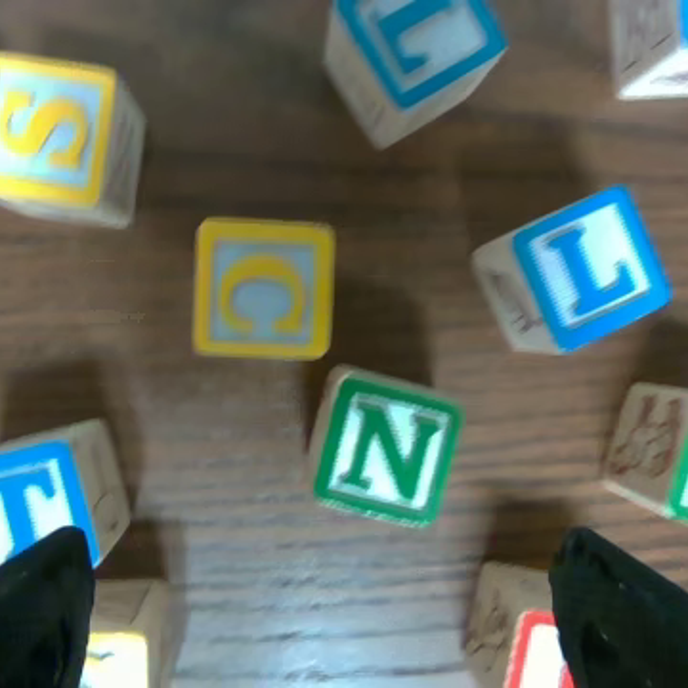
How far must the end effector move forward until its tips are level with the yellowish cube at pixel (56,115)?
a) 0.071 metres
b) 0.043 metres
c) 0.026 metres
a)
For the next grasp on the yellowish cube at pixel (56,115), shift left or shift right?
a) left
b) right
a)
